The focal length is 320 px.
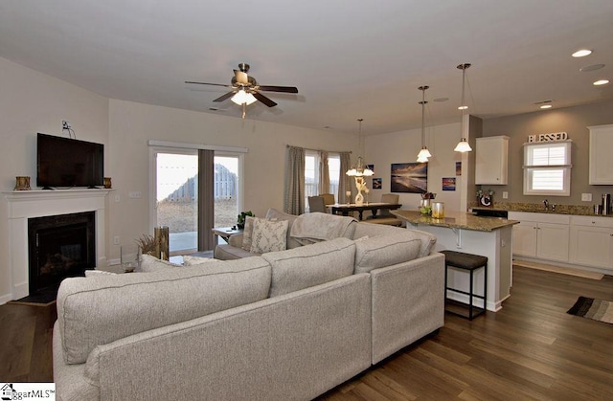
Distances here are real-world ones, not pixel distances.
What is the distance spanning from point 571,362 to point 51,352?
4.18 metres

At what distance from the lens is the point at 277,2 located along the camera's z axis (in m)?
2.48

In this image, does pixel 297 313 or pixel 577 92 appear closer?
pixel 297 313

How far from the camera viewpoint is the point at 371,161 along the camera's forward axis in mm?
9047

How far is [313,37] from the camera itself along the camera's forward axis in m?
3.06

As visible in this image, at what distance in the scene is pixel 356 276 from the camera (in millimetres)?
2236

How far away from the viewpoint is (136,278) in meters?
1.49

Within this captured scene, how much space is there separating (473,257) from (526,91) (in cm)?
293

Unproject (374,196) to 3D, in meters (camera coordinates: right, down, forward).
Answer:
(1.91, -0.11, 9.04)

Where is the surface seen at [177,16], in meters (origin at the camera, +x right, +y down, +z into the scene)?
(-1.09, -1.55, 2.70)

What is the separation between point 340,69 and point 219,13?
167 centimetres

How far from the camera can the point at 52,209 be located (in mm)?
4230

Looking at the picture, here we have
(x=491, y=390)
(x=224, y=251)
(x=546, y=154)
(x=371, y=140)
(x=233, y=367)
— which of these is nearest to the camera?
(x=233, y=367)

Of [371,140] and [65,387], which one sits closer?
[65,387]

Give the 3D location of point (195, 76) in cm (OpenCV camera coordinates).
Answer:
(-144, -162, 416)

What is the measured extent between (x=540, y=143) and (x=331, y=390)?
19.6ft

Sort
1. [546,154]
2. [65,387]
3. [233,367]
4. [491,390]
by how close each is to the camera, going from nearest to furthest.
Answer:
[65,387], [233,367], [491,390], [546,154]

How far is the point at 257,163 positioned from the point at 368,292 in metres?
5.20

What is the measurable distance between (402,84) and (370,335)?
3479 millimetres

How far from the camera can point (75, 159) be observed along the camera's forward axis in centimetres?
450

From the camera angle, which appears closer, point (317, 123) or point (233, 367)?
point (233, 367)

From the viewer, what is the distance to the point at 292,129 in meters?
7.61

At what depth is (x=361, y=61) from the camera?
3637 mm
